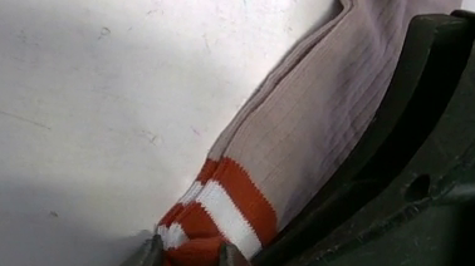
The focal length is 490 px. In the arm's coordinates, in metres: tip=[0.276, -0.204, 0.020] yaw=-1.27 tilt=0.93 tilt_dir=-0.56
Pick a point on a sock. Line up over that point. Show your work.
Sock: at (299, 127)
Spot straight below the gripper: (189, 252)
Error right in the image ≈ 0.059 m
Error up in the image ≈ 0.030 m
Image right, in the arm's axes = (cos(yaw), sin(yaw)) = (cos(-1.27), sin(-1.27)) = (0.296, -0.955)
Image up, in the arm's axes = (-sin(yaw), cos(yaw)) = (0.955, 0.296)
Move = error right × image right + error up × image up = 0.059 × (0.296, -0.955) + 0.030 × (0.955, 0.296) = (0.046, -0.047) m
Target = tip + move = (0.276, -0.204) + (0.046, -0.047) = (0.322, -0.251) m
Length of the move = √(0.046² + (-0.047)²) = 0.066 m
Lined up before moving (within 0.02 m)? 0.066 ≥ 0.02, so no
